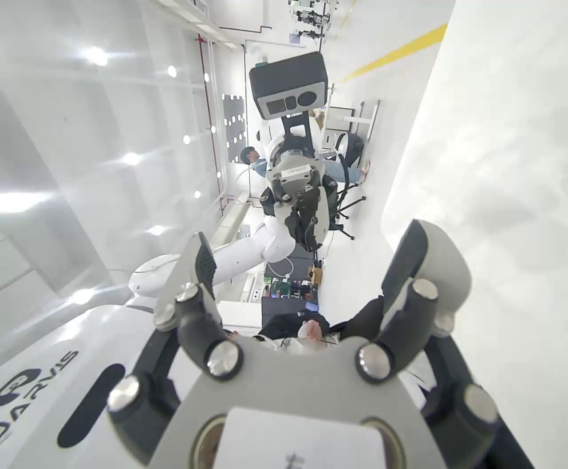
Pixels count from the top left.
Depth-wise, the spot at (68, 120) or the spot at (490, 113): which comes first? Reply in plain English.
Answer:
Comparing how far the spot at (68, 120) and the spot at (490, 113) are from the camera, the nearer is the spot at (490, 113).
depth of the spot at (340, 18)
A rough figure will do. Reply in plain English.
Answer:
From where the picture was taken, the spot at (340, 18) is about 4.7 metres away.
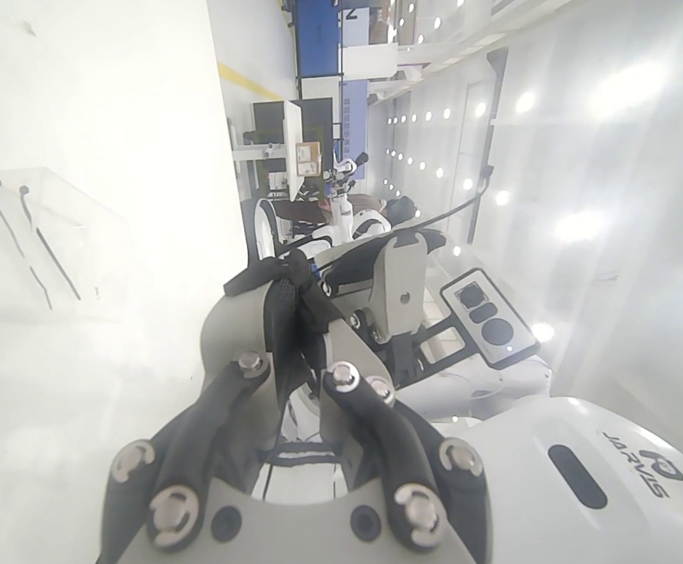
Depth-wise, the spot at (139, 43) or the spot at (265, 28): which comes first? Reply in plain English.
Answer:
Comparing how far the spot at (139, 43) and the spot at (265, 28) are from the camera, the nearer is the spot at (139, 43).
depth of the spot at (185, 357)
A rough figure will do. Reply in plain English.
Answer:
From where the picture was taken, the spot at (185, 357) is about 0.5 metres away.
